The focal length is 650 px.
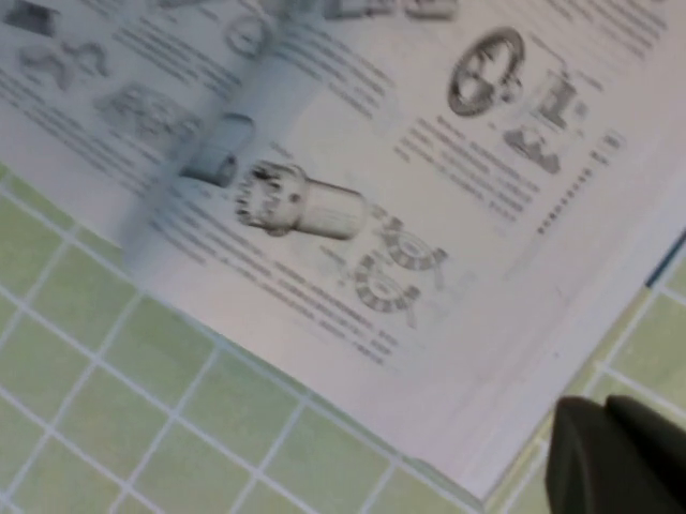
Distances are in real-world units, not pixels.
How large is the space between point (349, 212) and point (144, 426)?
0.13 metres

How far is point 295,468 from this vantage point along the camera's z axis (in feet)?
0.91

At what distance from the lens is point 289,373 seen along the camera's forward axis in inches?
10.51

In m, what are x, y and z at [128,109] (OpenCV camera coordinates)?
(-0.095, -0.072, 0.291)

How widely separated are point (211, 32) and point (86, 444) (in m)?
0.19

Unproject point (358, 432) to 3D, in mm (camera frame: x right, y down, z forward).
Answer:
(7, 68, 273)

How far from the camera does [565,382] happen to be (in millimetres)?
264

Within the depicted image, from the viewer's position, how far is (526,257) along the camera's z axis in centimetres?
26.6

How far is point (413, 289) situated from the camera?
26.7 centimetres

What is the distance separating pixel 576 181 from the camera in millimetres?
265

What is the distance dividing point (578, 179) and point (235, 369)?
165mm

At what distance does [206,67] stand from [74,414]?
0.546 feet

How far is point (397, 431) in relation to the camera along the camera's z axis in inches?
10.56

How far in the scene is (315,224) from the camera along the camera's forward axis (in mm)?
260

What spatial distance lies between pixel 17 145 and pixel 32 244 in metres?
0.05

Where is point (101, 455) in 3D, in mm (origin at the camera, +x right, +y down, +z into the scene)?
(-107, 83, 293)

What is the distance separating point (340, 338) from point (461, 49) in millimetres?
126

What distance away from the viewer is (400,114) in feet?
0.85
